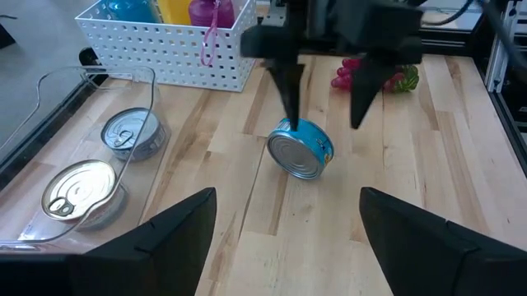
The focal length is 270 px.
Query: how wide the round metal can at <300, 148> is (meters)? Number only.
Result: 0.075
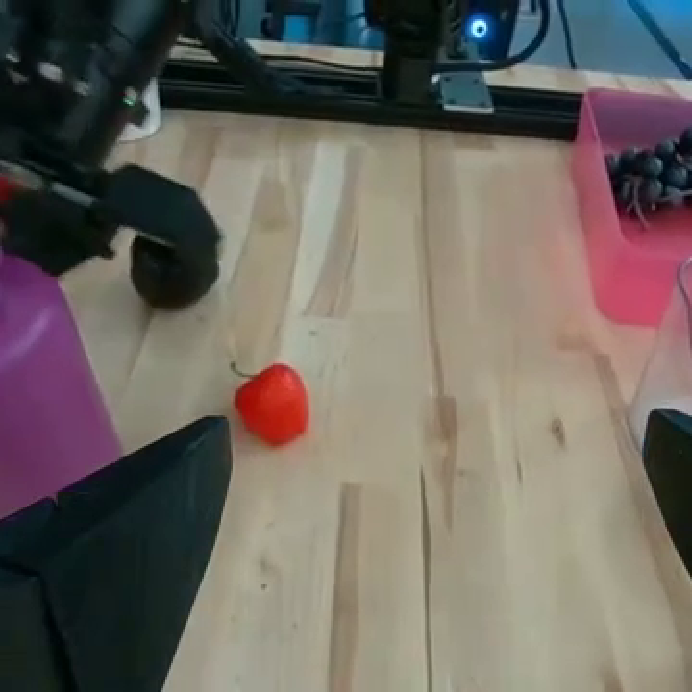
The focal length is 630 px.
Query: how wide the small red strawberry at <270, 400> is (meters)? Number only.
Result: 0.037
